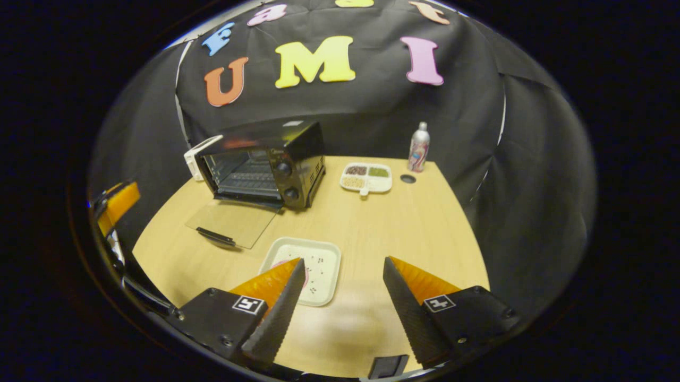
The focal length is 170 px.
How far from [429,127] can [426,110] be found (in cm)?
8.5

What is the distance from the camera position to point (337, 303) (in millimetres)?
223

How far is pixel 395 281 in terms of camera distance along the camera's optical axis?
10.8 cm

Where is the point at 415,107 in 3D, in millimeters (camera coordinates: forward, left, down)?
(544, -293, -389)

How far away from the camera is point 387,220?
1.236 feet

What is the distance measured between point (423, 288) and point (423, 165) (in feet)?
1.764

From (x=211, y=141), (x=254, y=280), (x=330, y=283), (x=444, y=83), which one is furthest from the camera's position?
(x=211, y=141)

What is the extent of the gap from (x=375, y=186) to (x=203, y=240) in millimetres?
524

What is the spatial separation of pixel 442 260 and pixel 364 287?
16.5cm

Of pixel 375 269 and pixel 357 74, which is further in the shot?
pixel 357 74

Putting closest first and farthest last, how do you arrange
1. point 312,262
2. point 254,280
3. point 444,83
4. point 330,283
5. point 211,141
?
point 254,280
point 330,283
point 312,262
point 444,83
point 211,141

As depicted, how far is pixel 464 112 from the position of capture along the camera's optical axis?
19.10 inches

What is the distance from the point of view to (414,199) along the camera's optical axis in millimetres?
432

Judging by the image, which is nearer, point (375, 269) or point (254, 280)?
point (254, 280)

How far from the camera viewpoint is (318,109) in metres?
0.619

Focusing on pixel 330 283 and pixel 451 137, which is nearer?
pixel 330 283

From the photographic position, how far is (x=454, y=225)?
1.114 ft

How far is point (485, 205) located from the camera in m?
0.598

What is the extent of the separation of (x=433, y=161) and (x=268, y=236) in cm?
71.0

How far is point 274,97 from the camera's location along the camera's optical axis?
58.6 centimetres

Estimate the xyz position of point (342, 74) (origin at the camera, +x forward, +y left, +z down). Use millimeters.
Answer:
(514, -6, -542)

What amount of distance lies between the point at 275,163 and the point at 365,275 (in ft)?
1.010

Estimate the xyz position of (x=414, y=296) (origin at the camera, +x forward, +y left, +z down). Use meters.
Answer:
(0.079, -0.045, 0.070)
